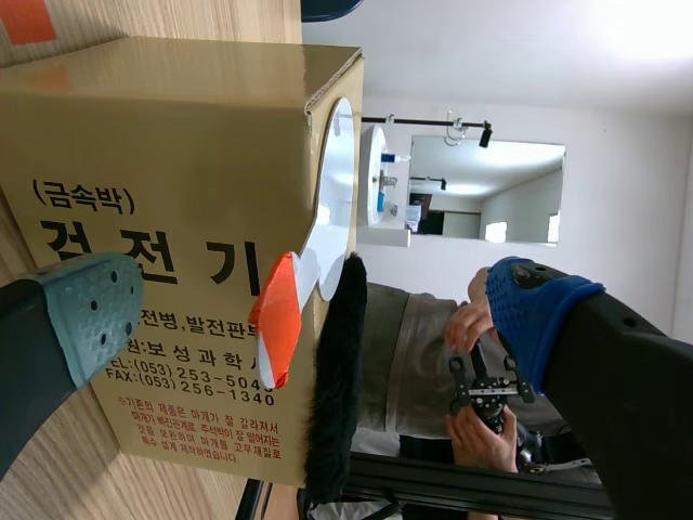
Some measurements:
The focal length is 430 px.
**Question:** Is it pixel (81, 67) or pixel (430, 208) that's closer to the camera?
**Answer:** pixel (81, 67)

**Question:** Along the viewing direction, how far away is pixel (180, 384) (cm)? Leave out the unit.
**Answer:** 16.8

**Question:** Compute the depth of pixel (633, 218) in camera coordinates. I need it in cm. Leave out the unit.
**Answer:** 229.5

**Question:** Find the depth of pixel (118, 72). I need it in cm. Leave out the unit.
**Answer:** 13.1

**Question:** Find the distance between pixel (313, 469) and the camera. I need it in cm. Leave out the unit.
**Answer:** 17.4

**Question:** If you stretched a string from pixel (633, 218) straight to pixel (203, 313), how long would it be (cm)? Leave out the unit.
**Answer:** 268.5

**Question:** Estimate the distance that separates pixel (313, 469) and pixel (180, 384). I need it in cm. Leave out the unit.
**Answer:** 6.5

